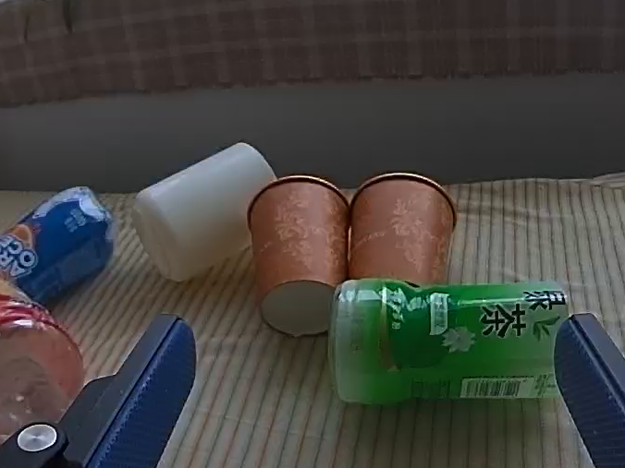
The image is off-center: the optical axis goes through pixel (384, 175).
**Question:** Determine the vector, in millimeters, from the camera's origin to the green tea bottle, with components along x right, y down, z forward.
**Answer:** (13, 79, 254)

**Question:** Identify the plain white cup and give its position relative to the camera as x, y, z in millimeters, using the axes x right, y down, z forward.
**Answer:** (-122, 33, 360)

